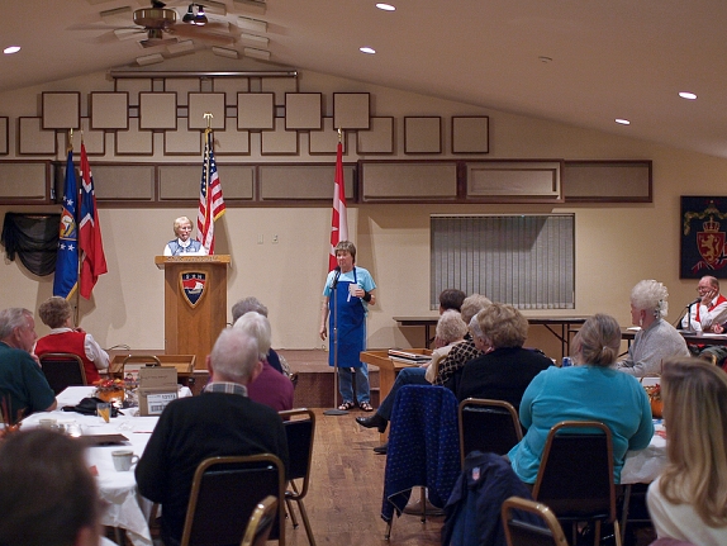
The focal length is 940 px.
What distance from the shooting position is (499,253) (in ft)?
36.9

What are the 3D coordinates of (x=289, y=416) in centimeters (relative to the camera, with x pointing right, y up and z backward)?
(-33, -63, -415)

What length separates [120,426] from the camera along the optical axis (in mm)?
4171

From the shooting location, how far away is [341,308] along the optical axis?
926 cm

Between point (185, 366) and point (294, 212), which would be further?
point (294, 212)

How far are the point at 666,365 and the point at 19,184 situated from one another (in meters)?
9.79

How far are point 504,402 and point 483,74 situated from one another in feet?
18.7

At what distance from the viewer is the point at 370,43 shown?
9.19 meters

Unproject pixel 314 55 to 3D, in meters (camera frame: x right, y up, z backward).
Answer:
(-0.53, 2.38, -10.29)

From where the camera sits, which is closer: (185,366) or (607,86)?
(185,366)

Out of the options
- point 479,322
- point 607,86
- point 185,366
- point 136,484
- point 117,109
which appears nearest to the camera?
point 136,484

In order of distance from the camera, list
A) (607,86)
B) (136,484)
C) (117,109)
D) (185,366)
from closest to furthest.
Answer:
(136,484)
(185,366)
(607,86)
(117,109)

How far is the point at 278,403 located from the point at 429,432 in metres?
0.90

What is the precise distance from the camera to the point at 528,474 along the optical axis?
3.79m

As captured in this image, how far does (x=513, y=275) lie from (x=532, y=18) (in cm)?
469

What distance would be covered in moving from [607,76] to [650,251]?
142 inches

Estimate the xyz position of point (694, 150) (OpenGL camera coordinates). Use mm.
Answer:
(3900, 1448, -11195)

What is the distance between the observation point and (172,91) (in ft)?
36.3

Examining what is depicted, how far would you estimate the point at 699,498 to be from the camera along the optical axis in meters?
2.06

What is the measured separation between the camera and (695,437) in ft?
6.99

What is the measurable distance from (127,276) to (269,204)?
1.88 meters

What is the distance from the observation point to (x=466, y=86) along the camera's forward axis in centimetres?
1019

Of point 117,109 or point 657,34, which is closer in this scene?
point 657,34
